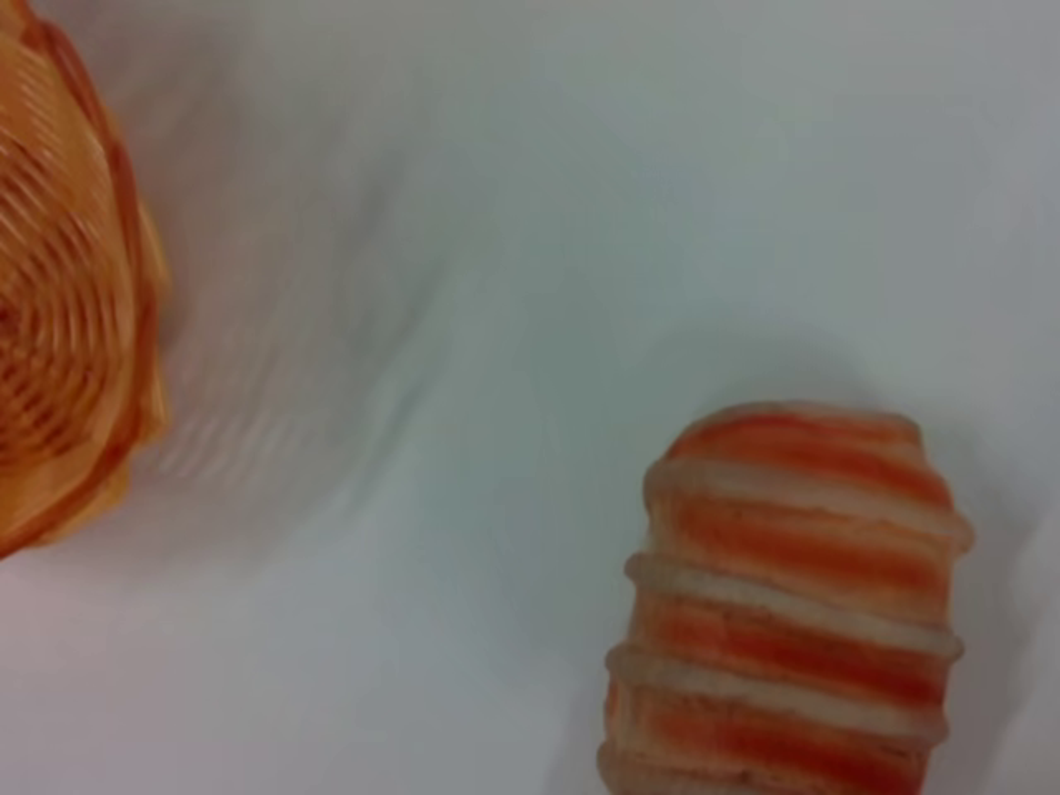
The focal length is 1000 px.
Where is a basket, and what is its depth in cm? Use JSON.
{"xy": [83, 265], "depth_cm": 22.7}
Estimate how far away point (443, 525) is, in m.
0.224
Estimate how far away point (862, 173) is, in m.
0.224
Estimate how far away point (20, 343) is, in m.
0.226
